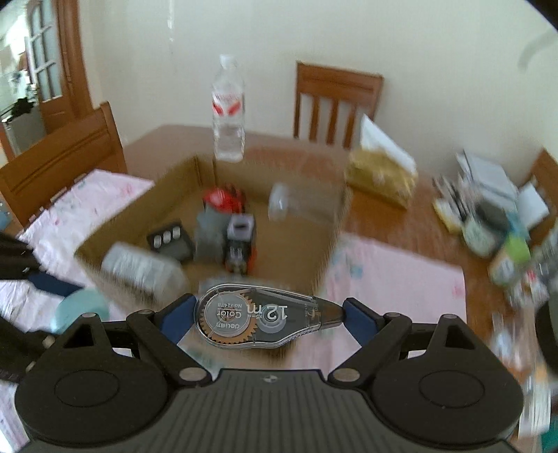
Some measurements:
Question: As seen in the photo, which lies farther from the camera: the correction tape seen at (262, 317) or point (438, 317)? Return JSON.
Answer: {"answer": "point (438, 317)"}

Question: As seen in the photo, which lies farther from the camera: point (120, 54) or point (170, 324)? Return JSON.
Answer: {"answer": "point (120, 54)"}

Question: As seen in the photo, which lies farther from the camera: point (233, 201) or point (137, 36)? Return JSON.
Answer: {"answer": "point (137, 36)"}

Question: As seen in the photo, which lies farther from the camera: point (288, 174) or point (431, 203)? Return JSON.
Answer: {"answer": "point (431, 203)"}

